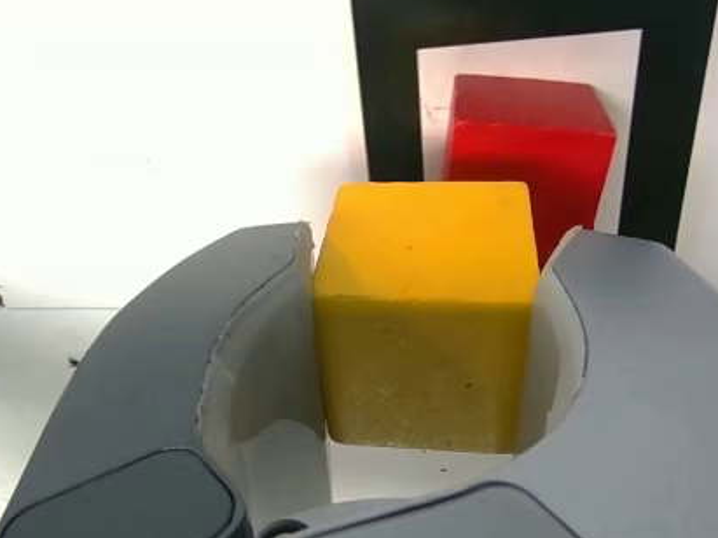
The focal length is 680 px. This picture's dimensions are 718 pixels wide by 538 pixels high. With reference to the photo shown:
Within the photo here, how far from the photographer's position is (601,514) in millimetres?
62

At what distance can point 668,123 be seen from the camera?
208 millimetres

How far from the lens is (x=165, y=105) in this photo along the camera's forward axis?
0.222m

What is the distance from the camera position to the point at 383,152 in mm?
223

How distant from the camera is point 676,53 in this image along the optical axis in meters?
0.198

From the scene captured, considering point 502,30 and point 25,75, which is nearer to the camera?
point 502,30

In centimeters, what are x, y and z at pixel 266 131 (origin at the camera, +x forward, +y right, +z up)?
(22.4, -3.1, 4.5)

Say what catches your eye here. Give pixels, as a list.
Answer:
- small matte yellow cube (423, 313)

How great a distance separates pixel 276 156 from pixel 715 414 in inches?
6.94

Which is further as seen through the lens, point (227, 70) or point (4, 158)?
point (4, 158)

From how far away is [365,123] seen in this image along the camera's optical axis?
0.218 metres

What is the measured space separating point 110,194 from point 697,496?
222mm

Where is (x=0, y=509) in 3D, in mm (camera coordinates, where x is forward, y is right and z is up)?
(362, -201, -135)

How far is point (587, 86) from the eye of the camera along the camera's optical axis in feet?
0.662

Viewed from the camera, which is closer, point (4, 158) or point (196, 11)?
point (196, 11)

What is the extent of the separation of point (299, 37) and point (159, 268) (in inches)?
4.13

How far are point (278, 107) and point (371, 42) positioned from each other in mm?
36

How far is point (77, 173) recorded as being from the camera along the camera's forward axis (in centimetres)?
24.0
